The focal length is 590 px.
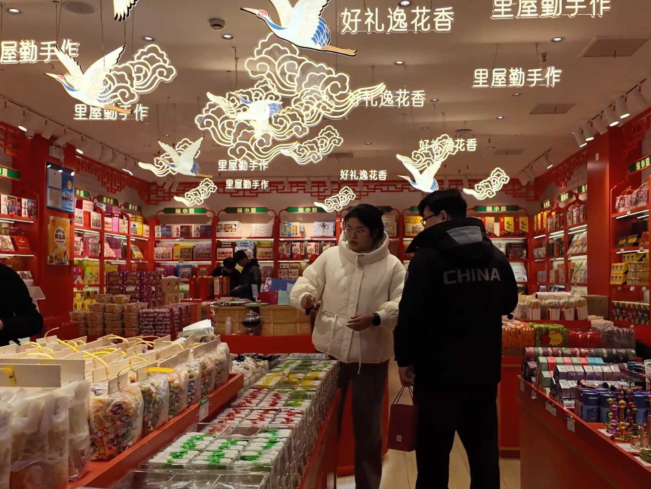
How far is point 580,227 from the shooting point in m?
9.09

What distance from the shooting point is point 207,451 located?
1770 millimetres

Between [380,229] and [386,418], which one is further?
[386,418]

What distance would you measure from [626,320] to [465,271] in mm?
5182

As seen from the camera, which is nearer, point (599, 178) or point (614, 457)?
point (614, 457)

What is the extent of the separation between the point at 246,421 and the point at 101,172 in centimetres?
1031

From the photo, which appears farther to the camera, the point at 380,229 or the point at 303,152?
the point at 303,152

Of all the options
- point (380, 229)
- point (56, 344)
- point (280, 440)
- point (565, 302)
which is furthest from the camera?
point (565, 302)

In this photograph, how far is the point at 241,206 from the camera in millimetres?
13321

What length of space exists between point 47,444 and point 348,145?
9027mm

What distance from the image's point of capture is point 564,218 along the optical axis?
995cm

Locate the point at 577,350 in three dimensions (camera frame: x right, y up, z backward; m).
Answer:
(1.53, -0.64, -3.53)

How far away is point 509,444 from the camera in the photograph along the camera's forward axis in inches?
183

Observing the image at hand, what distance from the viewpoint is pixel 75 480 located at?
4.52ft

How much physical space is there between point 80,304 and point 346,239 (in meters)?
7.71

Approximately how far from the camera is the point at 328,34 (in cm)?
338

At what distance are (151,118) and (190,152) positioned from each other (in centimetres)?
215

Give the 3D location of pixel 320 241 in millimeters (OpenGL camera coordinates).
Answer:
(-111, 66, -12982)

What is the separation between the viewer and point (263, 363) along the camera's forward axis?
11.7 feet

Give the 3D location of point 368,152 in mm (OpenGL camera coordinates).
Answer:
(759, 1601, -10487)

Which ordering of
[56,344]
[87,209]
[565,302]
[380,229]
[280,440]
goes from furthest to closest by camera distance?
[87,209] > [565,302] > [380,229] > [56,344] > [280,440]

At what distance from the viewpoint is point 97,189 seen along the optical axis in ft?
37.6

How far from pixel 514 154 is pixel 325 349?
8.04 metres
